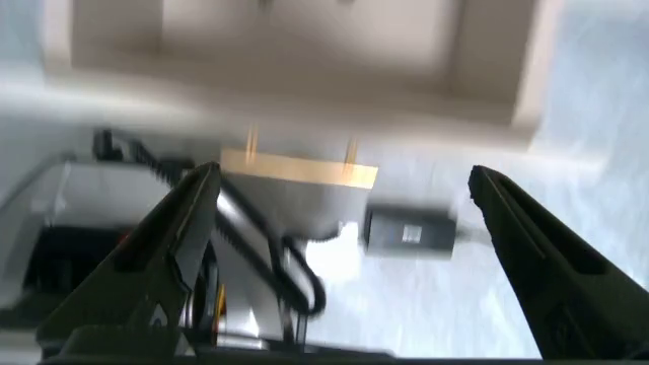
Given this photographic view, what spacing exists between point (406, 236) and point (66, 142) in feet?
2.502

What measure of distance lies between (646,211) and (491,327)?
0.485m

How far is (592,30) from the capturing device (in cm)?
73.1

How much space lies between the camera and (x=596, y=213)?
82.4 centimetres

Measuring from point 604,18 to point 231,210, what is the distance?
89.0 centimetres

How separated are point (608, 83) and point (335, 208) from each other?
0.687 m

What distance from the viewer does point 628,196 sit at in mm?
818

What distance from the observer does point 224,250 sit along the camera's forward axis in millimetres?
532

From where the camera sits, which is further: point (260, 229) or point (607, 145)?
point (607, 145)

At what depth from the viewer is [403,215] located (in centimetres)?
74.4

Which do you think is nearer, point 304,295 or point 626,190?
point 304,295

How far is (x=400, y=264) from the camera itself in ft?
2.549

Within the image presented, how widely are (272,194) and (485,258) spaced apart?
1.741ft

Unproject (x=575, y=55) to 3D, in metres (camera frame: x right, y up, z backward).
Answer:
(0.570, 0.286, -0.741)

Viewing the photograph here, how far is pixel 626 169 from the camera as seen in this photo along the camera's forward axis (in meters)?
0.801

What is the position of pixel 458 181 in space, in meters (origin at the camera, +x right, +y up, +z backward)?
(0.304, 0.000, -0.741)

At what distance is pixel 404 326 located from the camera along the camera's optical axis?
32.40 inches

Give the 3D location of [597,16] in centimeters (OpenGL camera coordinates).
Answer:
(60.4, 36.4, -72.3)

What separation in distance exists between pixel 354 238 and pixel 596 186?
0.619 m

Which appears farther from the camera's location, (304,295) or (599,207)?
(599,207)

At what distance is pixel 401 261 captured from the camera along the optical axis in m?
0.772
